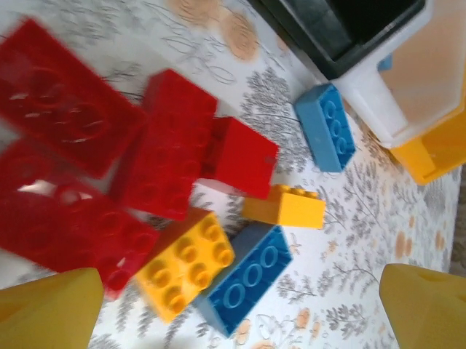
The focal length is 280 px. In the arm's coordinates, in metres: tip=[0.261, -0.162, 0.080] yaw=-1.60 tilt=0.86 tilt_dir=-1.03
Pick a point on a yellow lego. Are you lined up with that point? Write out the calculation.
Yellow lego: pixel (193, 250)
Spot straight below the gripper: (167, 250)
Gap right in the image ≈ 0.013 m
Gap up in the image ≈ -0.003 m
Image right, in the arm's axes = (cos(yaw), sin(yaw)) = (cos(-1.60), sin(-1.60)) = (-0.029, -1.000)
Image up, in the arm's axes = (-sin(yaw), cos(yaw)) = (1.000, -0.029)
Move = gap right × image right + gap up × image up = 0.013 × (-0.029, -1.000) + (-0.003) × (1.000, -0.029) = (-0.003, -0.013) m
Target = tip + move = (0.261, -0.162) + (-0.003, -0.013) = (0.258, -0.175) m
Distance to move = √((-0.003)² + (-0.013)²) = 0.013 m
Lined up (within 0.02 m)? 0.013 < 0.02, so yes
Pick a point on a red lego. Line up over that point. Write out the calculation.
Red lego: pixel (54, 98)
Spot straight below the gripper: (167, 250)
Gap right in the image ≈ -0.043 m
Gap up in the image ≈ 0.061 m
Image right, in the arm's axes = (cos(yaw), sin(yaw)) = (cos(-1.60), sin(-1.60)) = (-0.029, -1.000)
Image up, in the arm's axes = (-sin(yaw), cos(yaw)) = (1.000, -0.029)
Move = gap right × image right + gap up × image up = -0.043 × (-0.029, -1.000) + 0.061 × (1.000, -0.029) = (0.062, 0.041) m
Target = tip + move = (0.261, -0.162) + (0.062, 0.041) = (0.323, -0.121) m
Distance to move = √(0.062² + 0.041²) = 0.074 m
Lined up to begin with (within 0.02 m)? 0.074 ≥ 0.02, so no
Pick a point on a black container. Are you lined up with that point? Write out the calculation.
Black container: pixel (336, 32)
Spot straight below the gripper: (167, 250)
Gap right in the image ≈ 0.106 m
Gap up in the image ≈ 0.120 m
Image right, in the arm's axes = (cos(yaw), sin(yaw)) = (cos(-1.60), sin(-1.60)) = (-0.029, -1.000)
Image up, in the arm's axes = (-sin(yaw), cos(yaw)) = (1.000, -0.029)
Move = gap right × image right + gap up × image up = 0.106 × (-0.029, -1.000) + 0.120 × (1.000, -0.029) = (0.117, -0.109) m
Target = tip + move = (0.261, -0.162) + (0.117, -0.109) = (0.378, -0.271) m
Distance to move = √(0.117² + (-0.109)²) = 0.160 m
Lined up (within 0.02 m)? 0.160 ≥ 0.02, so no
